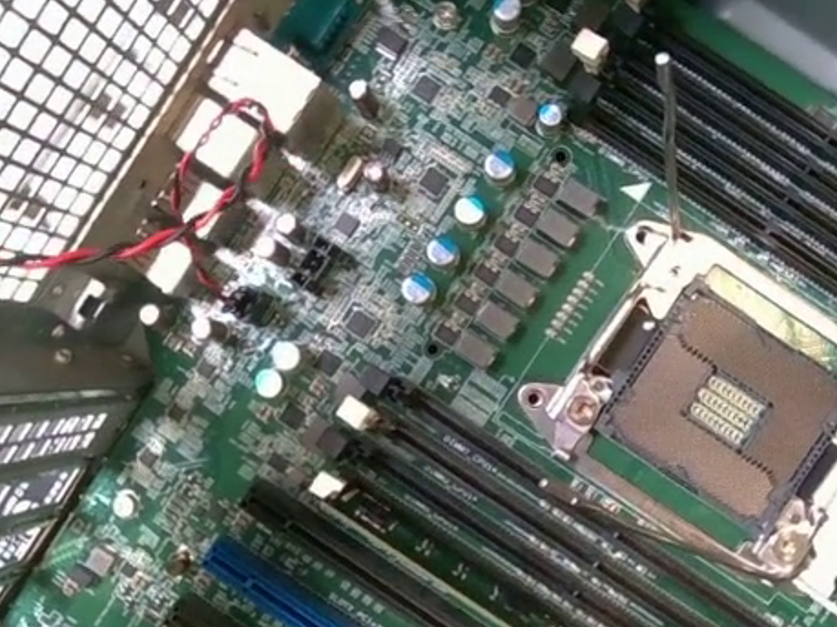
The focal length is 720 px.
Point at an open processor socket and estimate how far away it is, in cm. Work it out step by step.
Position in the image: (724, 403)
Edge pixels: (655, 523), (806, 299)
Apparent size = √((806 - 655)² + (523 - 299)²) = 270 px
Real size ≈ 7.8 cm
Depth = focal length × real size / apparent size = 720 × 7.8 / 270 = 20.8 cm
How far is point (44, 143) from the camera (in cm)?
14.8
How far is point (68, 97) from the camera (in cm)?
14.6
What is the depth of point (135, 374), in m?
0.210
